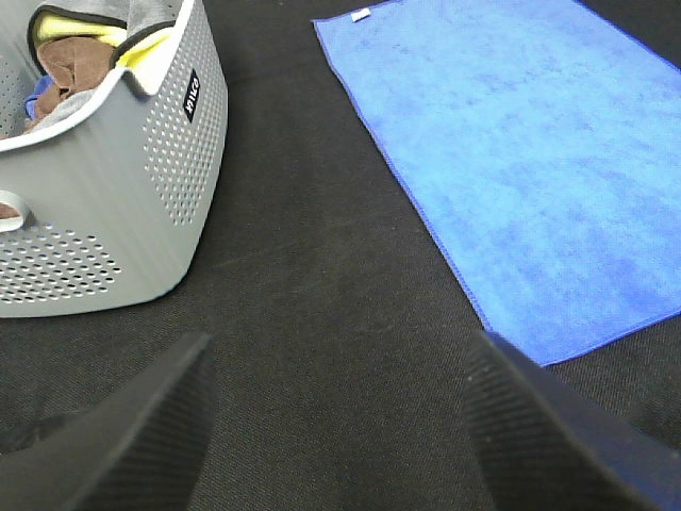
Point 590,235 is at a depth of 17 inches.
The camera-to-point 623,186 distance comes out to 19 inches.
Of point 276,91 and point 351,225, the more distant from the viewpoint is point 276,91.
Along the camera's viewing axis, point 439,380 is 15 inches out.
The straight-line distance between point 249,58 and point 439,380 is 20 inches.
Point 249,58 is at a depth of 27 inches.
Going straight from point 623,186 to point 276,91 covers 15 inches.
